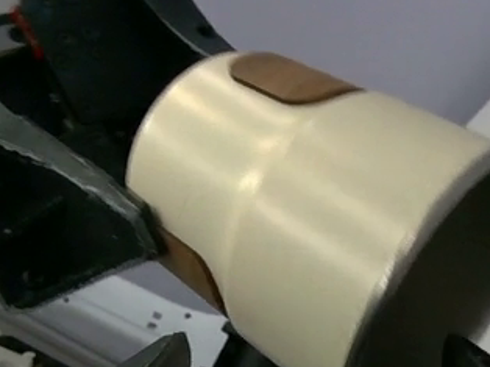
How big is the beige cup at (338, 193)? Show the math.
Actual size ≈ 10.2 cm
Edge pixels: (202, 63), (483, 331)
Size in the image = √((483 - 202)² + (331 - 63)²) = 388 px
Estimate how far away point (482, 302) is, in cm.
16.7
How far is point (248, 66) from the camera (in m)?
0.150
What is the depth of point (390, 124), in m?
0.126
